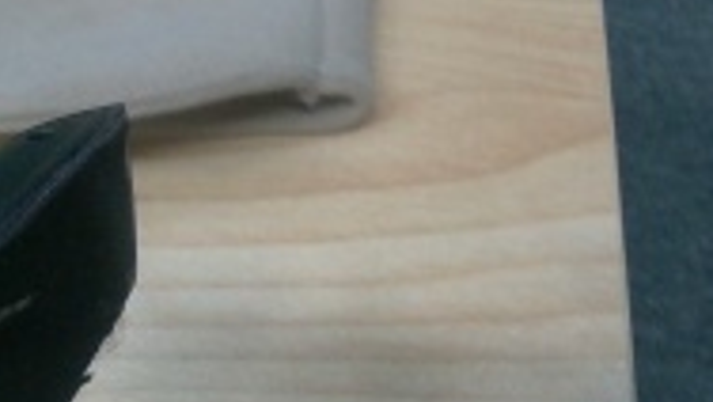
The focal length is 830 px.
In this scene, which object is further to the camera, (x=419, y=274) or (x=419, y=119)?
(x=419, y=119)

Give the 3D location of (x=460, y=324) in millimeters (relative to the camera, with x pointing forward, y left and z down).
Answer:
(135, -17, 20)

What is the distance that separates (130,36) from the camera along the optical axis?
0.166m

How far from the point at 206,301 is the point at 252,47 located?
5.2 centimetres

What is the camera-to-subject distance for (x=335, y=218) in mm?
149

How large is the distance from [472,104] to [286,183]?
0.137ft

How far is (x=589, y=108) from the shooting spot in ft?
0.540

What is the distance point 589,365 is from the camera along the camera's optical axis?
13.1 cm

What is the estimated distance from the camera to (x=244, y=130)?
163mm

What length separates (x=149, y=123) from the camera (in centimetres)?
16.4

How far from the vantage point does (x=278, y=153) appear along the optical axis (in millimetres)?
159

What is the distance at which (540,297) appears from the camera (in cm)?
13.8

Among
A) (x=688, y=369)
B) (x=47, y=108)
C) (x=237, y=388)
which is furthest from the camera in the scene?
(x=688, y=369)

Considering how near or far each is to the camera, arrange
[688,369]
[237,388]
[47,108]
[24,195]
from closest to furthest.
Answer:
[24,195], [237,388], [47,108], [688,369]

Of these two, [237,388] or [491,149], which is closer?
[237,388]

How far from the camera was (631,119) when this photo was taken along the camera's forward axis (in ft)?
3.642

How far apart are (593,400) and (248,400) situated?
0.052 meters

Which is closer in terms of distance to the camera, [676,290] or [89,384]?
[89,384]

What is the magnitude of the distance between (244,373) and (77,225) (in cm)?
5.8

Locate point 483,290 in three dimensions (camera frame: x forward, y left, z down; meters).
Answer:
(0.139, -0.021, 0.015)

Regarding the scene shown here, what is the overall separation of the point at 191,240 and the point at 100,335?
2.43 inches

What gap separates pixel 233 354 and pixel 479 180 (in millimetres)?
54

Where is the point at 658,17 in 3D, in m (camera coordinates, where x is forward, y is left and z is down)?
(1.242, -0.467, -0.284)
